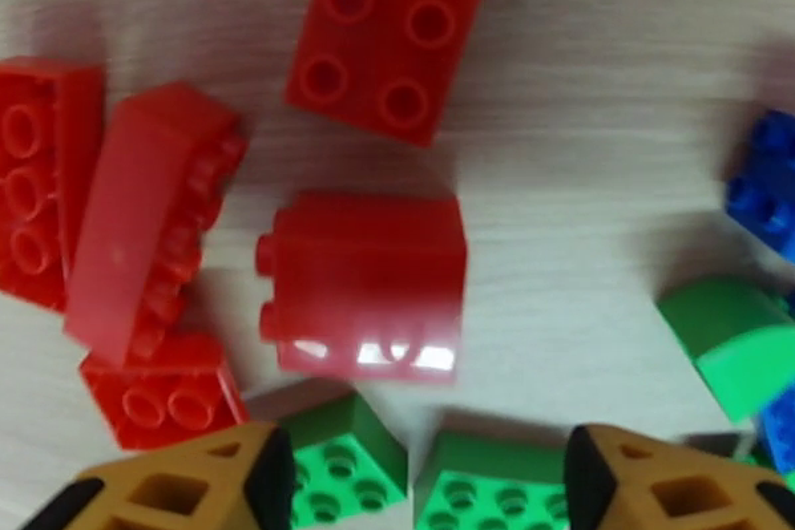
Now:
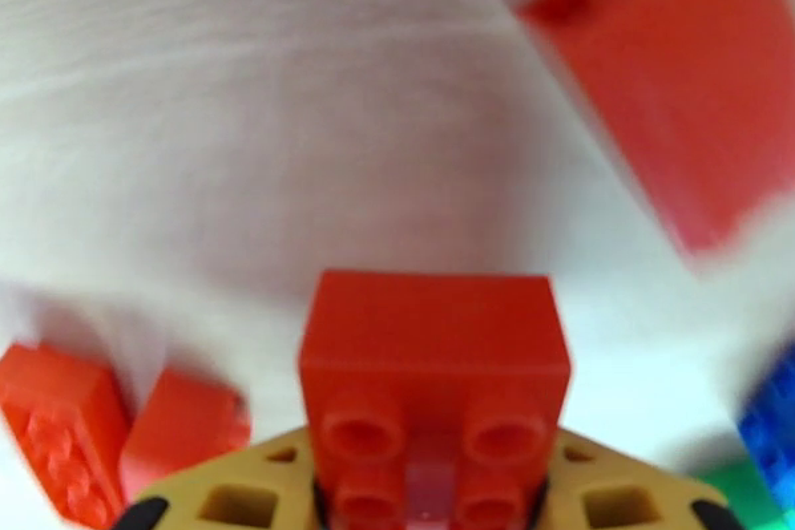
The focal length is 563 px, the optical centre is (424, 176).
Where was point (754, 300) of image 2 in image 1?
[715, 36]
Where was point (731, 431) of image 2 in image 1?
[718, 214]
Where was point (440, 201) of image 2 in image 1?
out of view
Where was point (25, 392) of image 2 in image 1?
[20, 65]
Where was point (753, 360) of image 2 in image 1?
[728, 115]
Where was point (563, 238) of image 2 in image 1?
out of view
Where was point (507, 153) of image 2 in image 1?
out of view
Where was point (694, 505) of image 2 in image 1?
on the gripper
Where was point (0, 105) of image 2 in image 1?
out of view
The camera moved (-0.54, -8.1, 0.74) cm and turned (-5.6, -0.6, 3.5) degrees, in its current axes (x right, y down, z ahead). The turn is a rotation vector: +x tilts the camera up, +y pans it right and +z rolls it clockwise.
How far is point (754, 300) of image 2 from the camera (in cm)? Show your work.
Match in image 1: (715, 36)
Lens distortion: too large to triangulate
Depth ≈ 11.2 cm
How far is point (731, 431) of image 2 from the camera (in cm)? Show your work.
Match in image 1: (718, 214)
Lens distortion: too large to triangulate
Depth ≈ 13.0 cm
